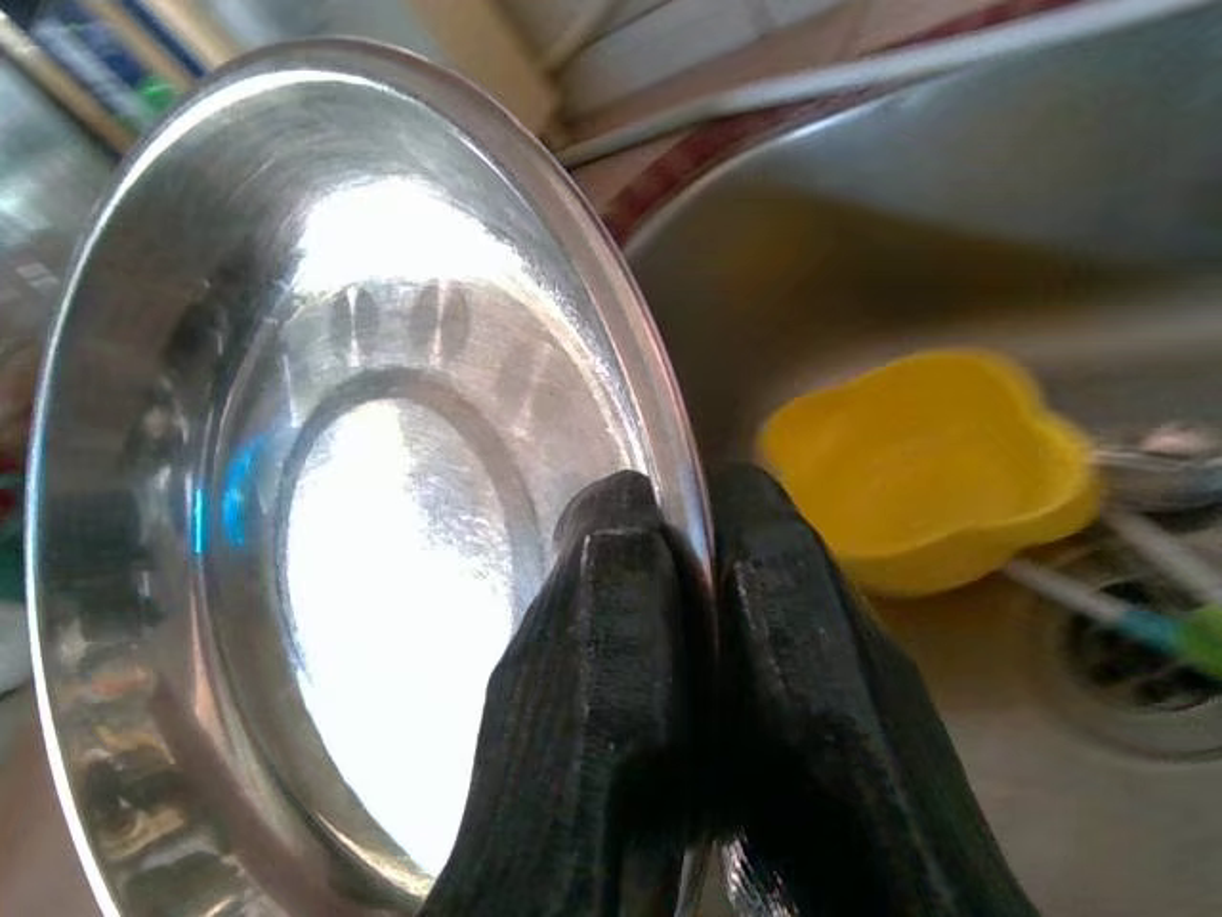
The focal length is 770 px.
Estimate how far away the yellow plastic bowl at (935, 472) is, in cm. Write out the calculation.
True span: about 10.0 cm
Endpoints: (885, 367), (984, 574)
Span in the image = sqrt((984 - 885)^2 + (574 - 367)^2) = 229 px
Distance from the camera = focal length * true span / span in the image = 770 * 10.0 / 229 = 33.6 cm
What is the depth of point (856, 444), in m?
0.347
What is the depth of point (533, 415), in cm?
12.6
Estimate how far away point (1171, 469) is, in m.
0.294
